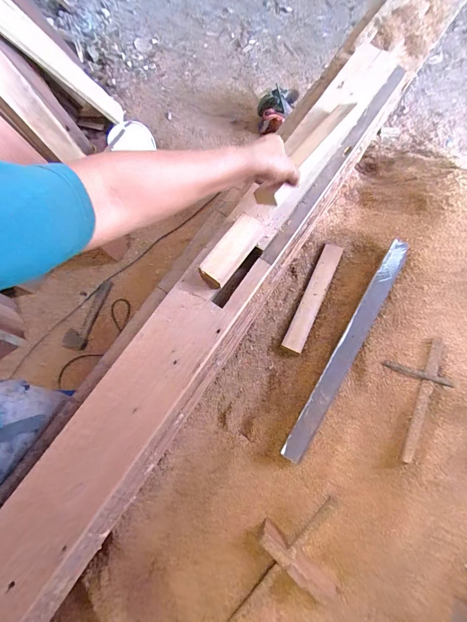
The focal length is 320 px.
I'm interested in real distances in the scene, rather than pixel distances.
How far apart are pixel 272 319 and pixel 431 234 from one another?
48.5 cm

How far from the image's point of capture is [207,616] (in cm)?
72.2

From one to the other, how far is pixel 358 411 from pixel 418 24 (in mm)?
997

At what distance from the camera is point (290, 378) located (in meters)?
0.792

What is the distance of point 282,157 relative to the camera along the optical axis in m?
0.526

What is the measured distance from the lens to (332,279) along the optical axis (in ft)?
2.849

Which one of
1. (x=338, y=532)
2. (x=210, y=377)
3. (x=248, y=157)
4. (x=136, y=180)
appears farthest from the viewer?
(x=338, y=532)

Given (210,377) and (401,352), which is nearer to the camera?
(210,377)

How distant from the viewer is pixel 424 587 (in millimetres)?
697

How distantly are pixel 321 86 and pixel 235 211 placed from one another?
439 millimetres

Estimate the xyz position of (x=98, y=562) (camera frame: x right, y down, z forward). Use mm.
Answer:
(-337, 629, 790)

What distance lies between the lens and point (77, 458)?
529 millimetres

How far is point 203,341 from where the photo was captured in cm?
58.2

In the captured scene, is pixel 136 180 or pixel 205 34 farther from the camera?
pixel 205 34

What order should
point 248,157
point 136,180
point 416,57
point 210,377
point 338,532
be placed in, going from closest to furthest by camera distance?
1. point 136,180
2. point 248,157
3. point 210,377
4. point 338,532
5. point 416,57

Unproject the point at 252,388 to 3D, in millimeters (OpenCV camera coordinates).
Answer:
(47, 195, 798)

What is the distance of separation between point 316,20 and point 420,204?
1.484 metres

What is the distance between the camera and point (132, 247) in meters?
1.449

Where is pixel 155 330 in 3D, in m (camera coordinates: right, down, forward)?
(-0.146, 0.035, 0.588)

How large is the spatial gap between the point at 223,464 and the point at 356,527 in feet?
1.078

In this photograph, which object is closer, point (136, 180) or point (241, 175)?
point (136, 180)

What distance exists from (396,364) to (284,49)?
5.876 feet

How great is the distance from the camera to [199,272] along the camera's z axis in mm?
586
